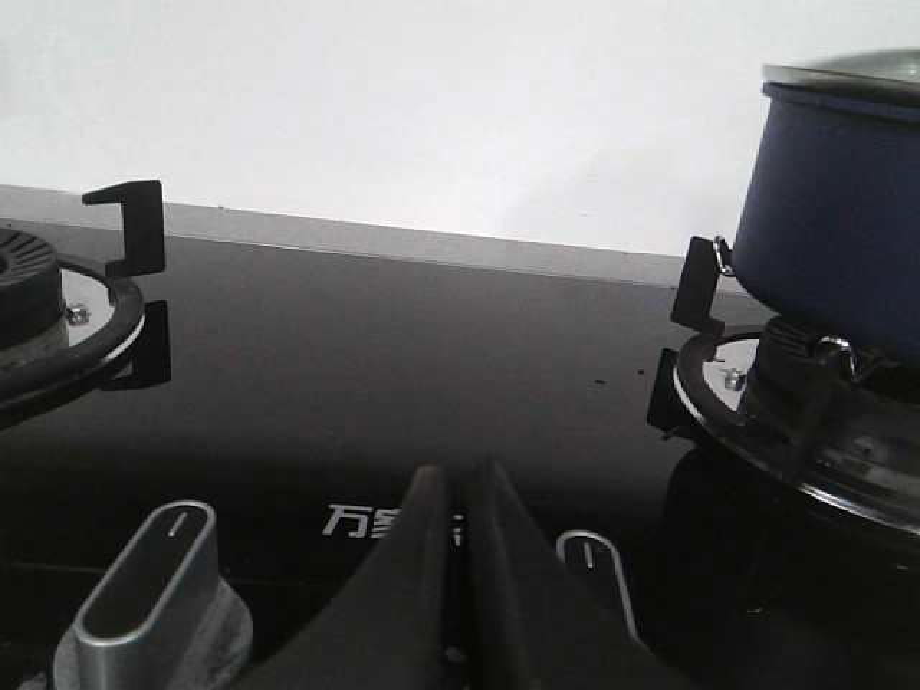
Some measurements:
Distance from the claw tips to the pot at (841, 216) is estimated at 8 inches.
